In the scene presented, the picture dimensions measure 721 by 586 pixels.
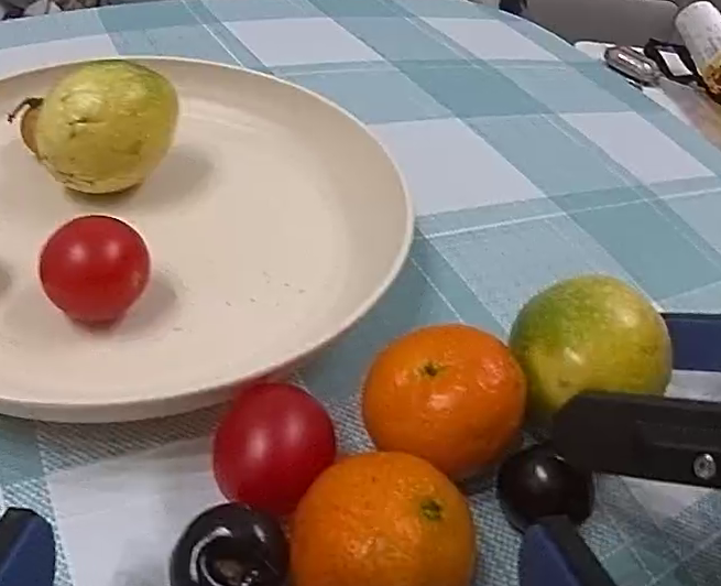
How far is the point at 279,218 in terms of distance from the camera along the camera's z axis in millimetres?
242

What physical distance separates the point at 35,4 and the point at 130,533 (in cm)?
134.0

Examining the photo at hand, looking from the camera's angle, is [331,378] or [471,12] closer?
[331,378]

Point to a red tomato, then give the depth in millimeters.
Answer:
(94, 268), 173 millimeters

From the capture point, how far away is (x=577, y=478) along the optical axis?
15.6 centimetres

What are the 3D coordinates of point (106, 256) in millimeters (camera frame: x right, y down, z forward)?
(-69, -11, 176)

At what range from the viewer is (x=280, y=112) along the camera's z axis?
276 millimetres

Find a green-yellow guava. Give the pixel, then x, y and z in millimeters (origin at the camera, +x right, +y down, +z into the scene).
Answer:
[591, 347], at (58, 13, 161)

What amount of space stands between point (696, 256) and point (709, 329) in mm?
101

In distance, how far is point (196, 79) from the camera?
0.281m

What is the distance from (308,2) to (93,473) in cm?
39.2

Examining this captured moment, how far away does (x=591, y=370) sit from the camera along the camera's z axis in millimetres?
160

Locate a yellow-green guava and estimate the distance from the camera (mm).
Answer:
(107, 127), 210 mm

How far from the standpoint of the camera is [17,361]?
173 millimetres

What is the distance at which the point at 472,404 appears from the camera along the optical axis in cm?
15.4

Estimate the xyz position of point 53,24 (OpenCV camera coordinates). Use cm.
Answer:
(-18.8, -17.3, 37.2)

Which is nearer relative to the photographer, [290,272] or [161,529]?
[161,529]

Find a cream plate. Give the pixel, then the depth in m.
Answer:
[303,262], 0.227 m

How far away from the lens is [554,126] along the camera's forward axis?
363 millimetres

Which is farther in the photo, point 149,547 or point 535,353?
point 535,353

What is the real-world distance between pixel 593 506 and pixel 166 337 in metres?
0.128
